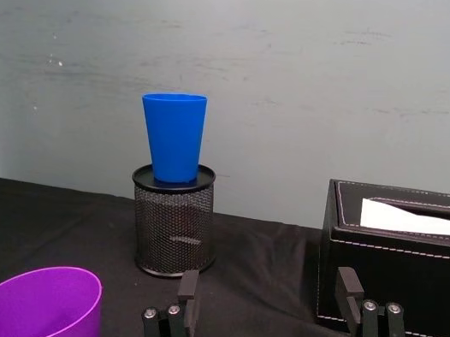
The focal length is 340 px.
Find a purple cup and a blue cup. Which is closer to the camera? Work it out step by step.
Purple cup: at (35, 323), depth: about 21.0 cm
Blue cup: at (174, 115), depth: about 30.1 cm
Depths: 21.0 < 30.1
Answer: purple cup
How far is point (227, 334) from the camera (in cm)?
27.0
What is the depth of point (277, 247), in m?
0.404
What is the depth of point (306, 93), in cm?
69.9
